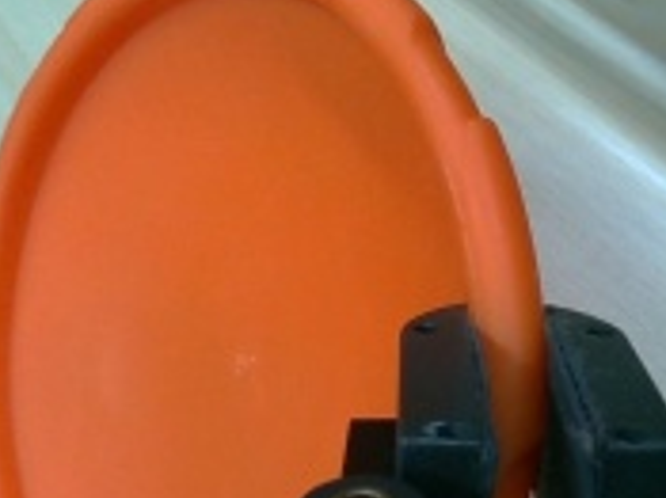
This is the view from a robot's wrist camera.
Q1. The spot at (51, 344) and the plate at (226, 351): which of them is farther from the lens?
A1. spot at (51, 344)

Q2. Is the spot at (458, 416) further back in the scene than the spot at (344, 203)? True or false?
A2. false

Q3. need distance the spot at (161, 100) to the plate at (226, 351)
(in cm) Number only.
A3. 5.4

Q4. Give an estimate of the distance between the spot at (458, 416) and the spot at (51, 344). (in cm) Number only.
A4. 14.1

Q5. I need to know which is nearer the camera, the spot at (20, 70) or the spot at (161, 100).
A5. spot at (161, 100)

Q6. If I'm looking through this camera, how far away is the spot at (256, 157) (cm)? Number only.
A6. 16.0

Q7. For the log: distance between the spot at (344, 203) and the spot at (135, 477) (cm)? Number only.
A7. 7.8

